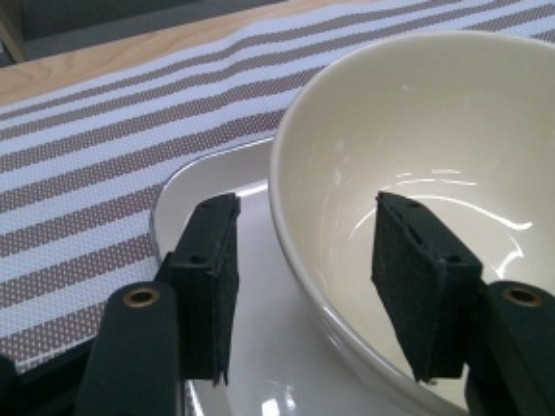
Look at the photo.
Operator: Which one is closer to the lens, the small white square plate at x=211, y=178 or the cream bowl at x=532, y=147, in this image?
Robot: Between the small white square plate at x=211, y=178 and the cream bowl at x=532, y=147, the one more in the foreground is the cream bowl.
